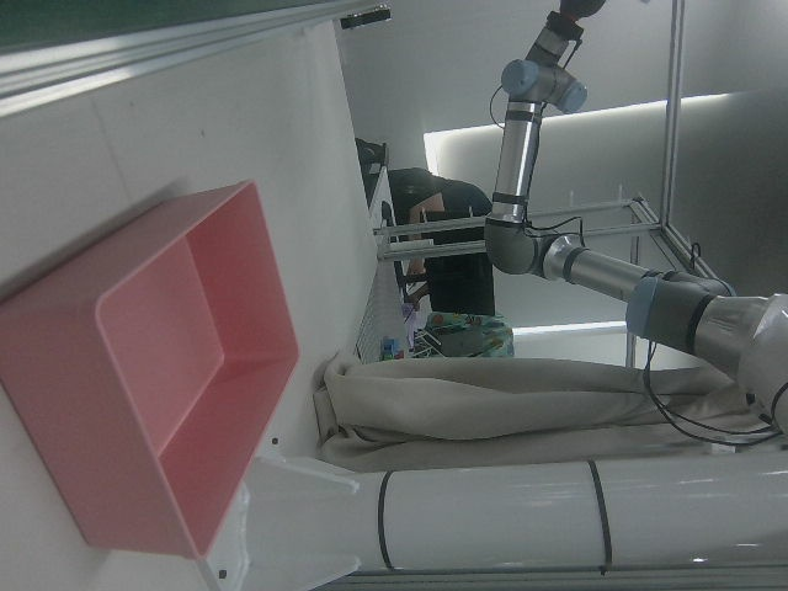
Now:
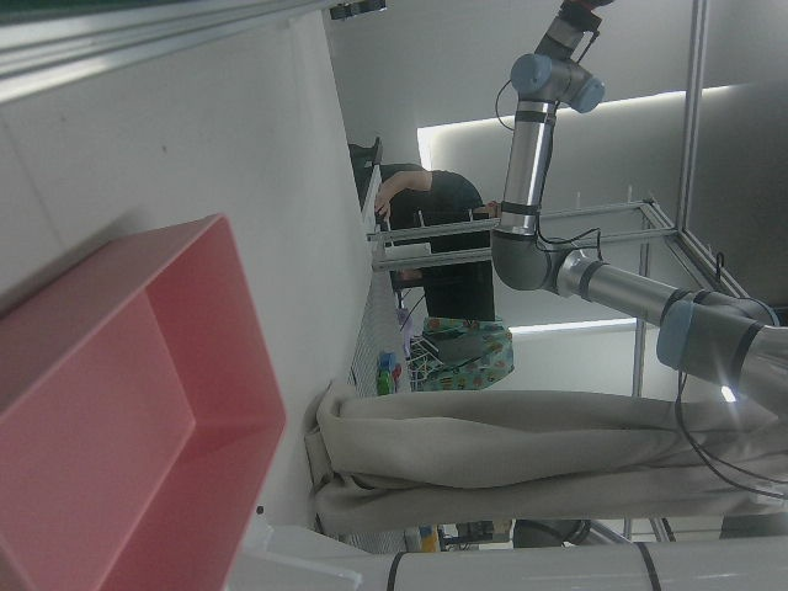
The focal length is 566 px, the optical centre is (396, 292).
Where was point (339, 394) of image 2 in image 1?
[344, 360]
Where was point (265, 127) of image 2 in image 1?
[282, 121]
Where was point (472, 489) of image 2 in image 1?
[460, 441]
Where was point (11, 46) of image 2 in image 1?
[162, 39]
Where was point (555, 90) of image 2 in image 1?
[542, 92]
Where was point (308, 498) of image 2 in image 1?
[316, 446]
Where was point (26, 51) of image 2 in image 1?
[167, 42]
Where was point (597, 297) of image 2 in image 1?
[579, 279]
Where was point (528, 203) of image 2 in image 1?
[517, 194]
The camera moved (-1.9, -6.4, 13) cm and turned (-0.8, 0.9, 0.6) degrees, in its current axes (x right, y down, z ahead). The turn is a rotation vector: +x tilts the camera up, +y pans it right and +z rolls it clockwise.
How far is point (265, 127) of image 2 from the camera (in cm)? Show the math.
In image 1: (282, 121)
Lens distortion: small
Corrected for the turn = (282, 121) rotated by (0.8, -0.9, -0.6) degrees = (270, 113)
Disparity in y = 113 - 127 = -14 px
Pixels from centre = 113 - 292 = -179 px
Depth = (focal length · move down - pixels from centre · move ahead) / disparity = (566 · (-6.4) - (-179) · 13) / (-14) = (-3622.4 - (-2327)) / (-14) = -1295.4 / (-14) = 92.5 cm
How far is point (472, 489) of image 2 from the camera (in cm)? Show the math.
In image 1: (460, 441)
Lens distortion: small
Corrected for the turn = (460, 441) rotated by (0.8, -0.9, -0.6) degrees = (452, 432)
Disparity in y = 432 - 489 = -57 px
Pixels from centre = 432 - 292 = 140 px
Depth = (focal length · move down - pixels from centre · move ahead) / disparity = (566 · (-6.4) - 140 · 13) / (-57) = (-3622.4 - 1820) / (-57) = -5442.4 / (-57) = 95.5 cm
